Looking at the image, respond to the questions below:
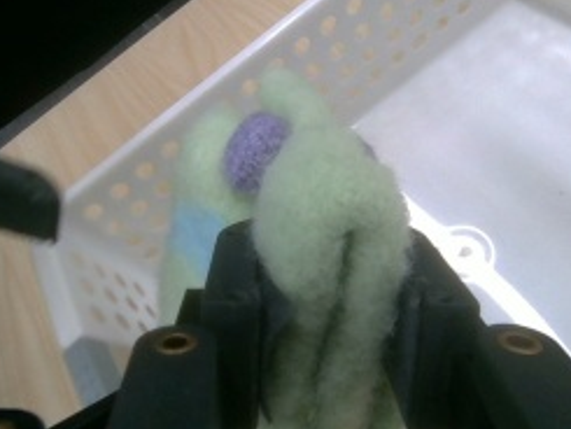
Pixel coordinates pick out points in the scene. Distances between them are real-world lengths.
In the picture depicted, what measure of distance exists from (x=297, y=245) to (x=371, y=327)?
0.061 feet

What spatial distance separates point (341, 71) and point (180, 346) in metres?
0.217

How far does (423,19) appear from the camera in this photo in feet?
0.870

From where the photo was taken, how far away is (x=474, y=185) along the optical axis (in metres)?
0.251

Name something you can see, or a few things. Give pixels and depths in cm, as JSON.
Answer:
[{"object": "green fleece", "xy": [325, 297], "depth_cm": 7.7}]

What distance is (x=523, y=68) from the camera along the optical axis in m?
0.270

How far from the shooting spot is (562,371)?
0.064 meters

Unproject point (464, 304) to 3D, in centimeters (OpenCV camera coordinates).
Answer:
(2.6, 1.3, 7.3)

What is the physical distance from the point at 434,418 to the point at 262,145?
0.169ft

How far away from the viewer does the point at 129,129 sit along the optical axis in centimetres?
34.6

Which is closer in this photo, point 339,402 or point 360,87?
point 339,402

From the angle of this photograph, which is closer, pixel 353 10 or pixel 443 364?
pixel 443 364

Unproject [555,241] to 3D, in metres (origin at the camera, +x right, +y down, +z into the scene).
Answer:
(0.121, 0.012, 0.229)

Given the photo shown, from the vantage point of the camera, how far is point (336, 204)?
7.4 cm

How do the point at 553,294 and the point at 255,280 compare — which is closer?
the point at 255,280

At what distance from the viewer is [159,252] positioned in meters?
0.270

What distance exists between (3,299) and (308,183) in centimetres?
30.5

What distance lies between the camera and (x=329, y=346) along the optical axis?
0.081 metres
